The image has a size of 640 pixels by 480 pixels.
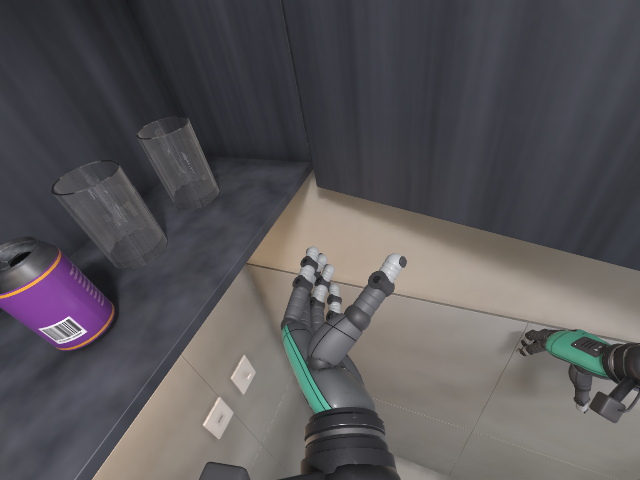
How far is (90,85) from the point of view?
1.562 ft

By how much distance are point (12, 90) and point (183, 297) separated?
33.3cm

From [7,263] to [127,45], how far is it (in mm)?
407

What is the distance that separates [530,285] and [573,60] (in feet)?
1.50

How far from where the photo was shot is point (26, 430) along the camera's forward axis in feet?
0.97

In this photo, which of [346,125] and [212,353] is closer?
[346,125]

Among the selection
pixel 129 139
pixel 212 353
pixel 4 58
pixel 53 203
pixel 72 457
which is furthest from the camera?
pixel 212 353

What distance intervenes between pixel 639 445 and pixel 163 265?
122.5cm

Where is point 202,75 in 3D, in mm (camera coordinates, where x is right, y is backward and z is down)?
(-200, -546, -281)

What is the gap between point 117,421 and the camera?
28.9 cm

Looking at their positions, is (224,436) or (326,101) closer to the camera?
(326,101)

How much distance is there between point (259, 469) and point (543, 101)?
144.4cm

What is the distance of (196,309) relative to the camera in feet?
1.22

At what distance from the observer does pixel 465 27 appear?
31.0 cm

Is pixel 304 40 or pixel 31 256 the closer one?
pixel 31 256

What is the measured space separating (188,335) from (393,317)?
0.61 m

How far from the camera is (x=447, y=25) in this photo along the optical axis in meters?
0.32

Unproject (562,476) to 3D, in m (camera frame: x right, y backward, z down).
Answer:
(0.856, -1.129, 0.834)

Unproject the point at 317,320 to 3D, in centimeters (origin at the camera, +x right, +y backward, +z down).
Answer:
(-0.3, -33.8, 8.5)

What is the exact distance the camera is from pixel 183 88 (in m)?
0.58

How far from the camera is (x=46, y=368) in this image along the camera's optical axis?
34.2cm

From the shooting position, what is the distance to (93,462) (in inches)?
10.71

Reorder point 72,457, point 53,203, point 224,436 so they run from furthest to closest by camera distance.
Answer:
point 224,436 > point 53,203 > point 72,457
